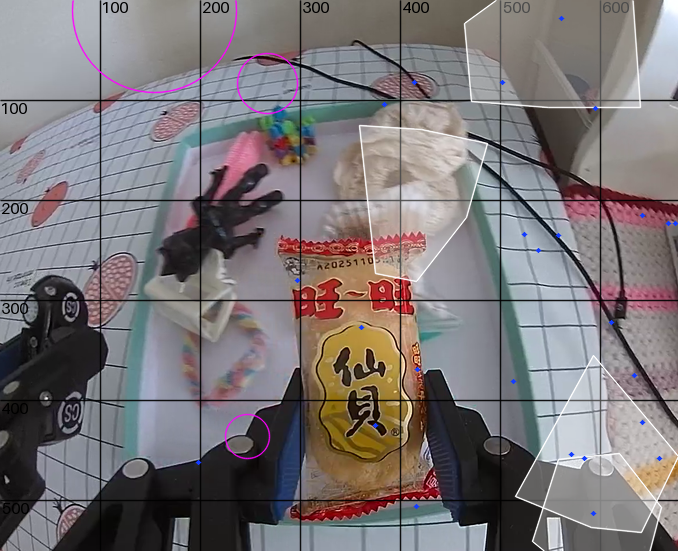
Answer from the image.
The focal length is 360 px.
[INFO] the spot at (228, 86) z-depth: 37.9 cm
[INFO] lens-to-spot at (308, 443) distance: 10.1 cm
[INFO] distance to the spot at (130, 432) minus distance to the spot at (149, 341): -4.1 cm
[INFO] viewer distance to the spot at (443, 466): 8.3 cm
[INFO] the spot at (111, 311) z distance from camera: 24.9 cm
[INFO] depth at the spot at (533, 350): 19.7 cm
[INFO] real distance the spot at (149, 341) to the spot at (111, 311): 6.9 cm
